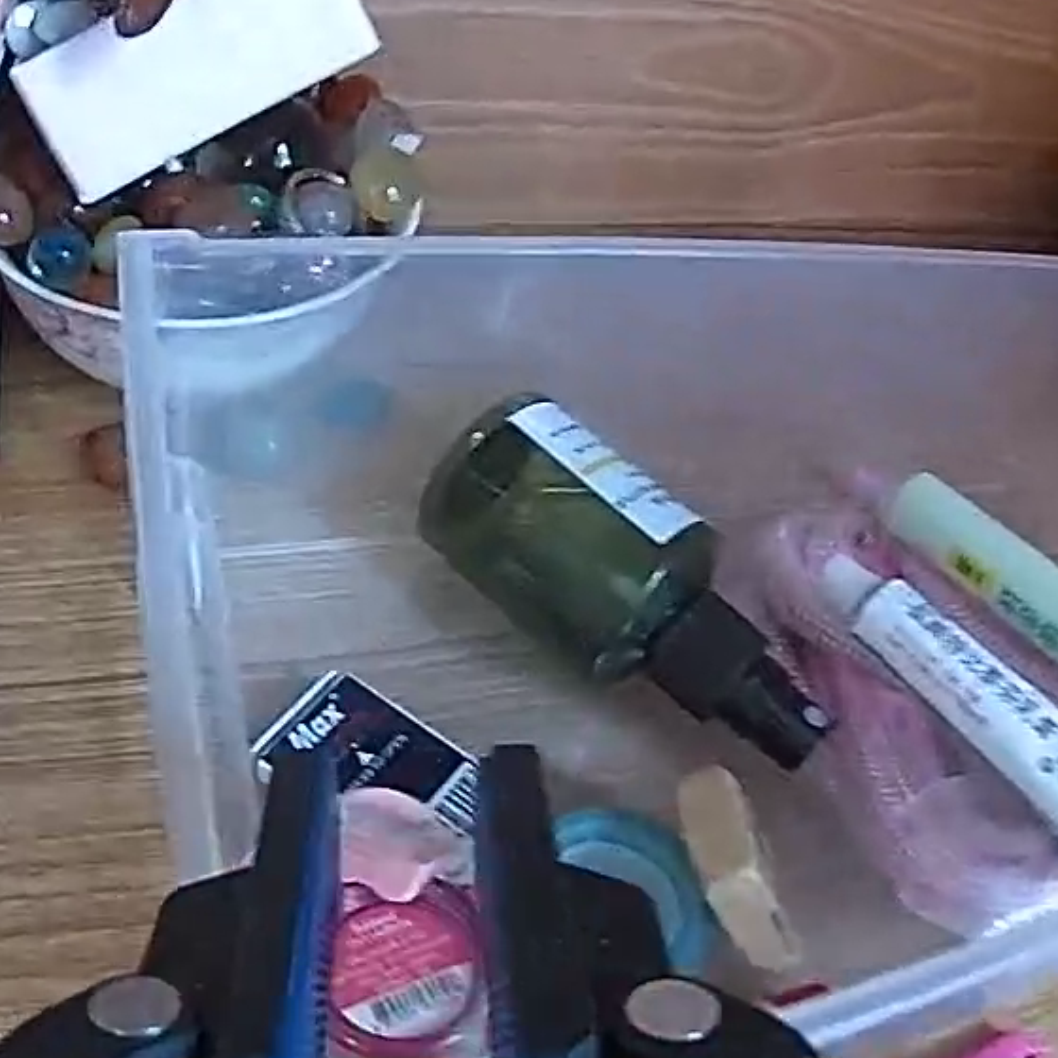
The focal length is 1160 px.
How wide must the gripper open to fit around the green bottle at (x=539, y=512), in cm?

3.8 cm

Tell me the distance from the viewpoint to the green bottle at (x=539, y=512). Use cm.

22.6 cm

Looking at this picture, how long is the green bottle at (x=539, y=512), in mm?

93 mm

